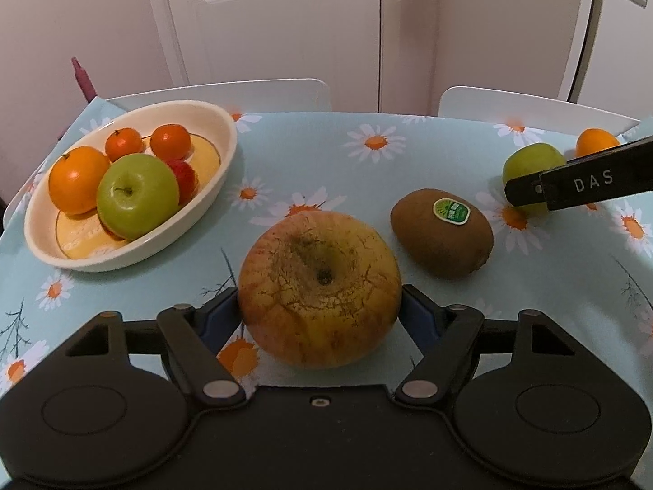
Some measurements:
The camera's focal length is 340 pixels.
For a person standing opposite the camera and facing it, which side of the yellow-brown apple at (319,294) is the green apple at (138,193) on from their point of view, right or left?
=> right
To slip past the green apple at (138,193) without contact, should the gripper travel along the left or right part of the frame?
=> right
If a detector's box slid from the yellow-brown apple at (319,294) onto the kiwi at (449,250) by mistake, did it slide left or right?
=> right
